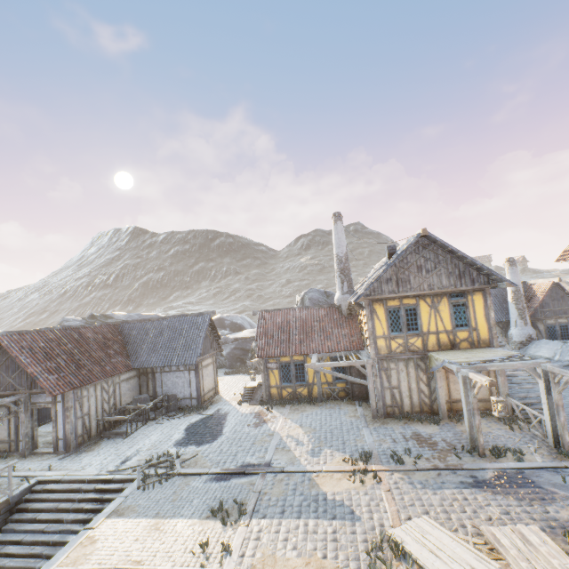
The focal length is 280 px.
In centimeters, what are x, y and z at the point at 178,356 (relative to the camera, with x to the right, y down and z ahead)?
(-676, 461, 1811)

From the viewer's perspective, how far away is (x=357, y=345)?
1716 centimetres

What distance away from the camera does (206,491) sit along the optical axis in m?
9.69

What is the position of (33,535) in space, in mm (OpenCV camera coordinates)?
(-8690, 8690, 9844)

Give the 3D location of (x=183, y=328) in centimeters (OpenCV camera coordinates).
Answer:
(-696, 303, 1961)

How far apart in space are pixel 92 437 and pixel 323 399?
1256cm

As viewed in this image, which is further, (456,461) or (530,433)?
(530,433)

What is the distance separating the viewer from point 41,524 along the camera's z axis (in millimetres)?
10109

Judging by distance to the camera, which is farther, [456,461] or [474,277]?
[474,277]

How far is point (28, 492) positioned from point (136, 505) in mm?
5436

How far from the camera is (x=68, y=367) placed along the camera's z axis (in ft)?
48.3

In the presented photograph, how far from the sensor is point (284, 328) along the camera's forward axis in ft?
62.7

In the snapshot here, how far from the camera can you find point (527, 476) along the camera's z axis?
29.0 feet

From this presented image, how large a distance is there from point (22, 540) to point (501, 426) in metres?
18.5

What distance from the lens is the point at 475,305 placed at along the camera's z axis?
13742 mm

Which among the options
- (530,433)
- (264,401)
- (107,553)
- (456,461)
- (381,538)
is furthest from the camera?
(264,401)

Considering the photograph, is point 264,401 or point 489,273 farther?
point 264,401

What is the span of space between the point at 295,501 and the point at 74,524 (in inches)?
315

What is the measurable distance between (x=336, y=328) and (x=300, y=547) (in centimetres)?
1234

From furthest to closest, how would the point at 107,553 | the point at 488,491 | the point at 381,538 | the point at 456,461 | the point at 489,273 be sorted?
the point at 489,273 → the point at 456,461 → the point at 488,491 → the point at 107,553 → the point at 381,538

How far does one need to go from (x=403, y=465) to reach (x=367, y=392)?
21.2ft

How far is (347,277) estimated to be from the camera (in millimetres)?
19375

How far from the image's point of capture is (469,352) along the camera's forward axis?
12688 mm
